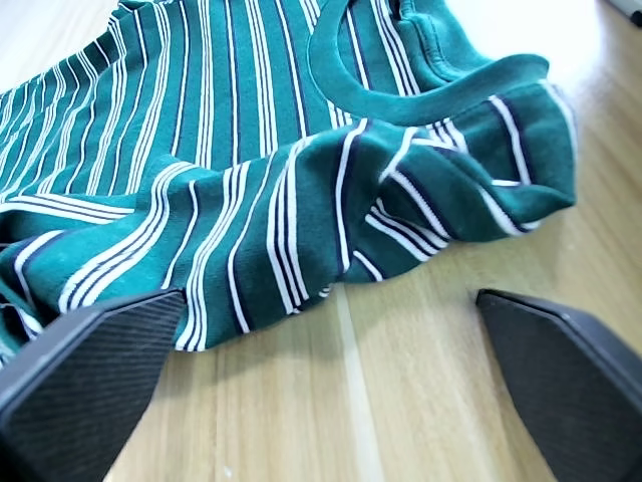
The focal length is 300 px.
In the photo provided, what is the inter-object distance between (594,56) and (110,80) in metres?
0.29

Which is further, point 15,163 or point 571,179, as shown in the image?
point 15,163

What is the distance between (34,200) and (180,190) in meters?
0.06

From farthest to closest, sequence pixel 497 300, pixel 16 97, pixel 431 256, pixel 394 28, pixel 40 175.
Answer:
1. pixel 16 97
2. pixel 40 175
3. pixel 394 28
4. pixel 431 256
5. pixel 497 300

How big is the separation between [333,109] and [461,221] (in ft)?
0.27

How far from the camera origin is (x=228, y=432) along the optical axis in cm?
10.3

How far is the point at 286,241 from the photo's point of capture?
9.7cm

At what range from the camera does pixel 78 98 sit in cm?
23.7

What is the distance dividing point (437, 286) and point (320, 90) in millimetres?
110

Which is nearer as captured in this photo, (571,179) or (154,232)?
(571,179)

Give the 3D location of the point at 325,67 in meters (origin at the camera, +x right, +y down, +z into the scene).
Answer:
(0.000, -0.096, 0.152)

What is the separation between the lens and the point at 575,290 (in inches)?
3.55

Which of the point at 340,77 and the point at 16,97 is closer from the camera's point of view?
the point at 340,77

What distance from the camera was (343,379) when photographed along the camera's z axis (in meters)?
0.10

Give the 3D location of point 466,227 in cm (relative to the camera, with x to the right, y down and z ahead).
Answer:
(4.5, -1.1, 9.7)

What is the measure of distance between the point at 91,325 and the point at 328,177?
0.232 ft

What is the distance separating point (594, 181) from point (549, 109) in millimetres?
30

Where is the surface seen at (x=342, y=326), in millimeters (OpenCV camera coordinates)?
(6, 23, 106)

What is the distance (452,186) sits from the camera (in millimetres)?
92

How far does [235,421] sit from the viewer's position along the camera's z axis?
0.341ft

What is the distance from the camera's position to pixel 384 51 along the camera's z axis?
0.463 feet

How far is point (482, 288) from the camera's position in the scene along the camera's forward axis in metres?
0.10

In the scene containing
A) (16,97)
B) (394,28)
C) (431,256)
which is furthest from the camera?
(16,97)
